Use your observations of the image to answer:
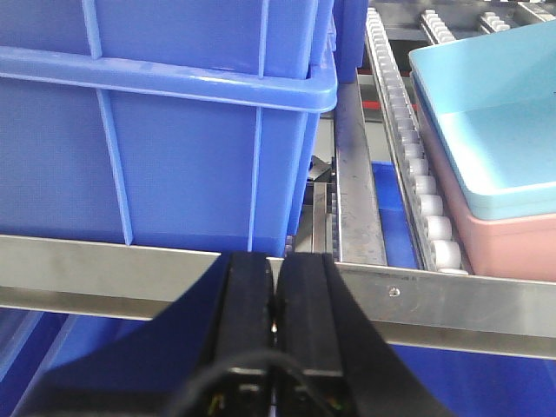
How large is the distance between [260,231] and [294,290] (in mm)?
254

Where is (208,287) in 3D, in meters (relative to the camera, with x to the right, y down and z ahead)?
(-0.013, 0.022, 0.096)

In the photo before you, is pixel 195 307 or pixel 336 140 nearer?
pixel 195 307

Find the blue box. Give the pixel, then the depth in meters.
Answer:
[495, 130], 0.525 meters

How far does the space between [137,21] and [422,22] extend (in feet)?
2.955

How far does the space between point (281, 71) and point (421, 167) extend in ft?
0.888

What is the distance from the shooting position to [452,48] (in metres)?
0.519

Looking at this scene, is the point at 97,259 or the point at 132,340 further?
the point at 97,259

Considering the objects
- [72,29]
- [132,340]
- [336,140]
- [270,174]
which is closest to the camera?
[132,340]

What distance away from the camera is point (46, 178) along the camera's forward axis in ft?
1.064

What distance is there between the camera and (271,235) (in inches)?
13.79

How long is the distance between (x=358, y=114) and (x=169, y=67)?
363mm

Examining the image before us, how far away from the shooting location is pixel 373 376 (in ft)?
0.224

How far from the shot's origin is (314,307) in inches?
3.53

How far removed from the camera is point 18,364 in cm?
71.5

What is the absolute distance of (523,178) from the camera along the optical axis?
0.458 m

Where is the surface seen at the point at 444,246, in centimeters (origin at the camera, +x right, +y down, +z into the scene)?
(15.0, 4.9, 36.7)

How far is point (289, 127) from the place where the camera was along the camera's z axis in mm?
286
